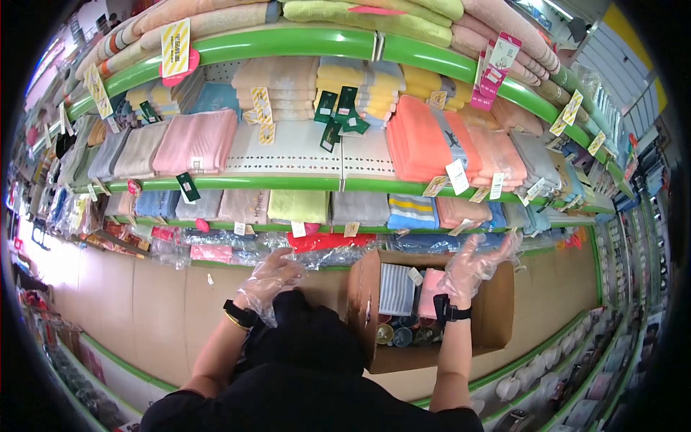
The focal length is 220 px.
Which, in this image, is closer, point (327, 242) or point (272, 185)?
point (272, 185)

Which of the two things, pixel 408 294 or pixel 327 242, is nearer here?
pixel 408 294

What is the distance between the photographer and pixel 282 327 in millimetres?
443

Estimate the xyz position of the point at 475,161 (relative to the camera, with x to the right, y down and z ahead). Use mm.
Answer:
(283, -110, 422)

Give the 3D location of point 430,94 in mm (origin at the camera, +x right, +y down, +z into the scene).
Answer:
(190, -265, 426)

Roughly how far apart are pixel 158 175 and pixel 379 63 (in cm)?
59.1

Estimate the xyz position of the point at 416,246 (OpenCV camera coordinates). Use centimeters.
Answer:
(32.7, 16.3, 100.2)

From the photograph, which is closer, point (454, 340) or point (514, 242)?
point (514, 242)

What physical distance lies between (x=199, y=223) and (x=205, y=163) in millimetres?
382

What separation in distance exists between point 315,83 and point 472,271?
0.48m

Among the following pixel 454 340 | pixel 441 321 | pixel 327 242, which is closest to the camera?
pixel 454 340

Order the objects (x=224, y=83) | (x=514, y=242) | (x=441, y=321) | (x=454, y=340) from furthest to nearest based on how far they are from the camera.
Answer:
(x=224, y=83) > (x=441, y=321) > (x=454, y=340) > (x=514, y=242)

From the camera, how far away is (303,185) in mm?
474

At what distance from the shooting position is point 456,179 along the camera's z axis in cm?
41.4

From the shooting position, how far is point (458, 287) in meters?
0.36

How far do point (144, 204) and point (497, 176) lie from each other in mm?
1144

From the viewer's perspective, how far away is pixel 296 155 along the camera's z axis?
0.48 m

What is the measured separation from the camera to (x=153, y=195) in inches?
23.56

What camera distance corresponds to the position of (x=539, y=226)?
81.0cm

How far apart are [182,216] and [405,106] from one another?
767 millimetres

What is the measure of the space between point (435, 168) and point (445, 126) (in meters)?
0.12

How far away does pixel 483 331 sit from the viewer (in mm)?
608

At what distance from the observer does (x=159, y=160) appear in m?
0.36
